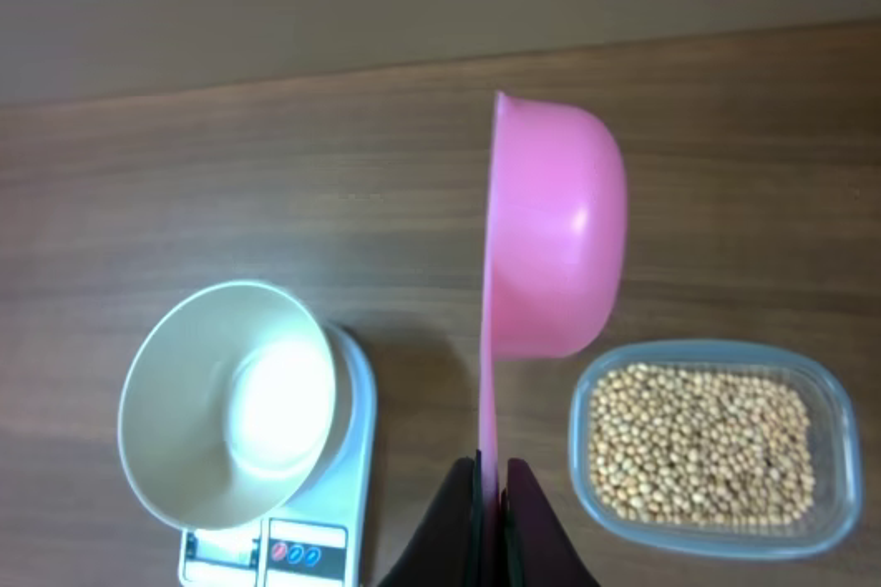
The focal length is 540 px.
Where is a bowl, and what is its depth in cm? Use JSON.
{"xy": [780, 543], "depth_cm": 29.8}
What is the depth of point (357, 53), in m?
0.529
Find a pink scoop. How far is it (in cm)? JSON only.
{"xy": [558, 181], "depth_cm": 9.8}
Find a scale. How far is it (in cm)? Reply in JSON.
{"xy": [296, 548], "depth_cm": 40.5}
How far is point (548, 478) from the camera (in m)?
0.398
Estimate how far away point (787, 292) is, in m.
0.398
